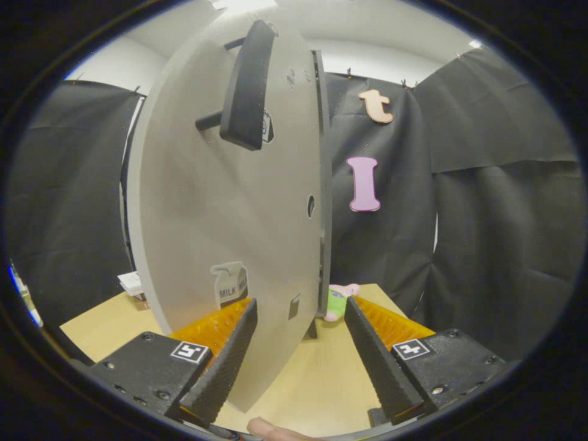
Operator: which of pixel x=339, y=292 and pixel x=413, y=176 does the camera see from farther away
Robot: pixel x=413, y=176
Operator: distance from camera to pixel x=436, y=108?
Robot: 61.6 centimeters
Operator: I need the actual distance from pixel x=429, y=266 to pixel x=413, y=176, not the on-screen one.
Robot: 57.5 centimeters
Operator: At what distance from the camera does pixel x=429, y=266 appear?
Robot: 88.9 centimeters
